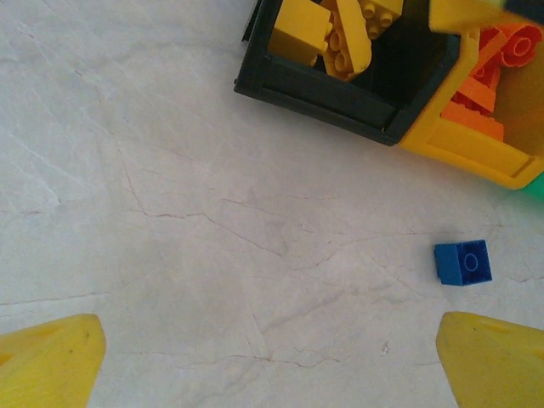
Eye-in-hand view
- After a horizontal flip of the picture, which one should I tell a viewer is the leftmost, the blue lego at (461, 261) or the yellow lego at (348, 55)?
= the blue lego
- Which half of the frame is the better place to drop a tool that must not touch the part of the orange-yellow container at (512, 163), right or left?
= left
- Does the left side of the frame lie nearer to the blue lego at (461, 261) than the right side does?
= no
